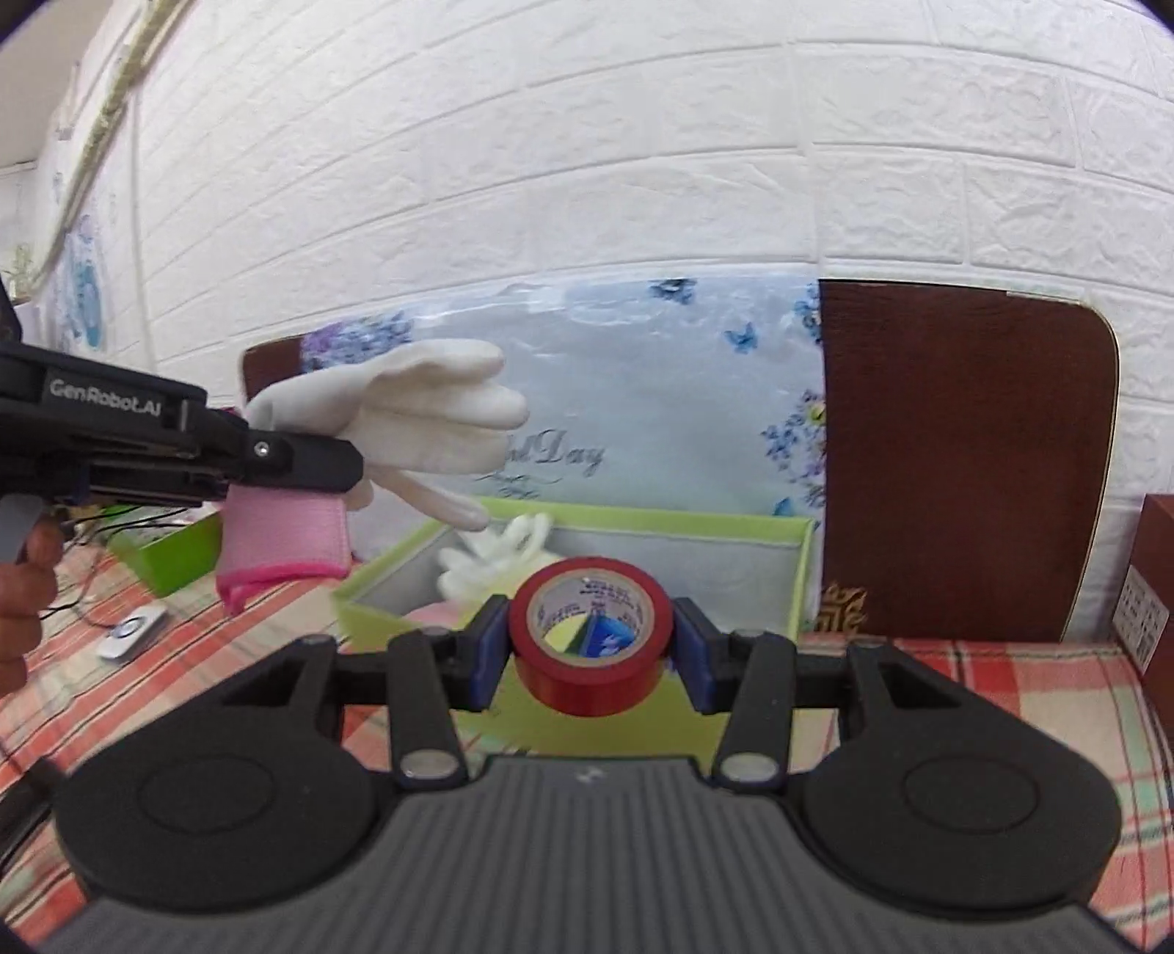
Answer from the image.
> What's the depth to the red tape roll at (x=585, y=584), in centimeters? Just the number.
13.5
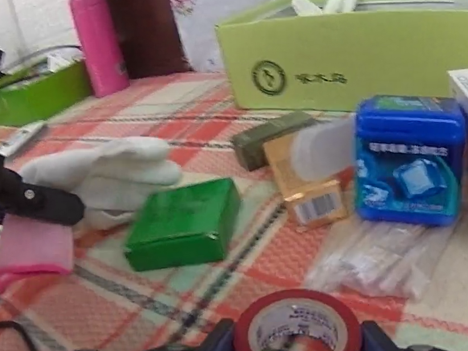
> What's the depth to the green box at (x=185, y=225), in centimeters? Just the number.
22.9
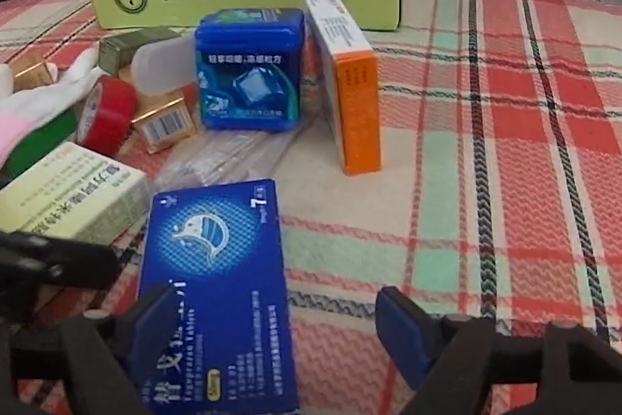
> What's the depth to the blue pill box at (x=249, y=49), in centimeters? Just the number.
23.5
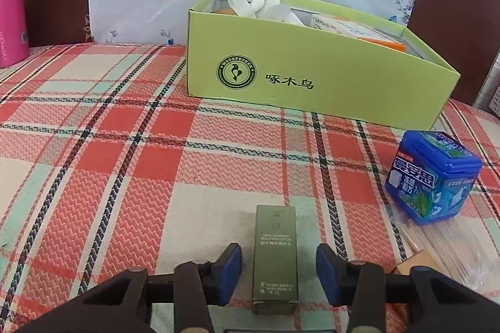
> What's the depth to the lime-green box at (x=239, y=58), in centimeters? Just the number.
24.2
